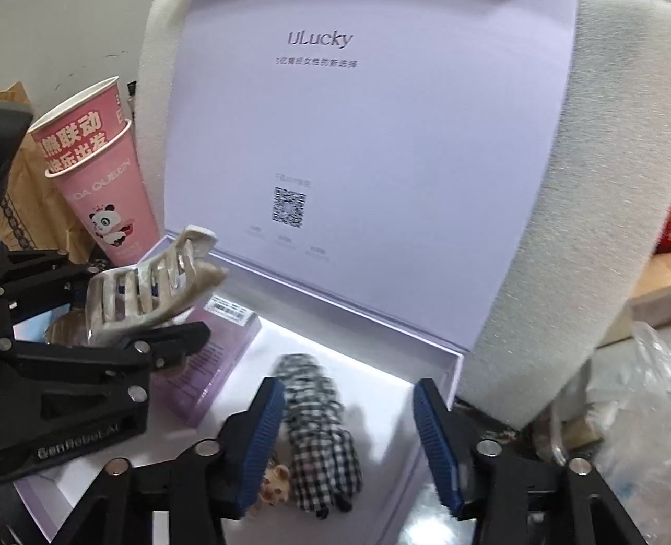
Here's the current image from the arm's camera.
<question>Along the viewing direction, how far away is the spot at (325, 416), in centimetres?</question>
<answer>16.5 centimetres</answer>
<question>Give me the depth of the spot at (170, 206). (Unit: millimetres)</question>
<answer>212 millimetres</answer>
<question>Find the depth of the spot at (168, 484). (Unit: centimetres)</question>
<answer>6.2 centimetres</answer>
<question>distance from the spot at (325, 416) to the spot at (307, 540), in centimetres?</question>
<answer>7.9 centimetres</answer>
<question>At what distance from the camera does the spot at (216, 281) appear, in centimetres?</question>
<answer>13.0 centimetres</answer>
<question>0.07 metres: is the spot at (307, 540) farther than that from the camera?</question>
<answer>yes</answer>
